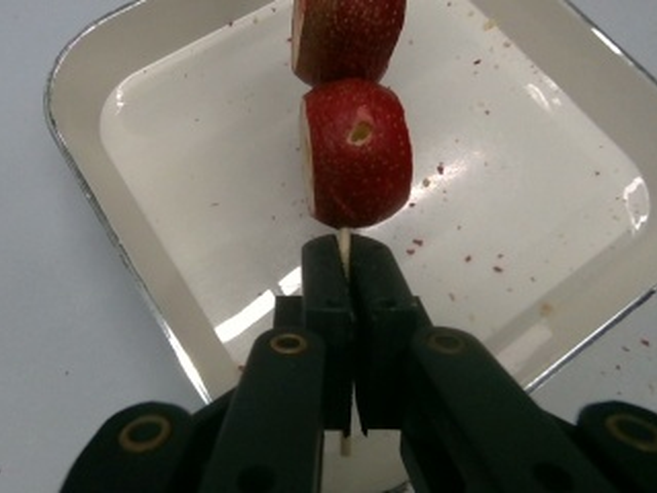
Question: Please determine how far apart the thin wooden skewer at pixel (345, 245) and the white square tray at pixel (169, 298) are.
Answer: roughly 0.049 m

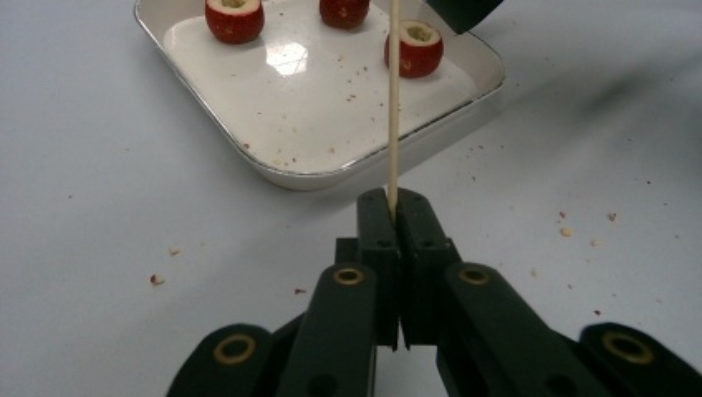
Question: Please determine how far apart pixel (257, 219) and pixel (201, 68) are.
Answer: roughly 0.091 m

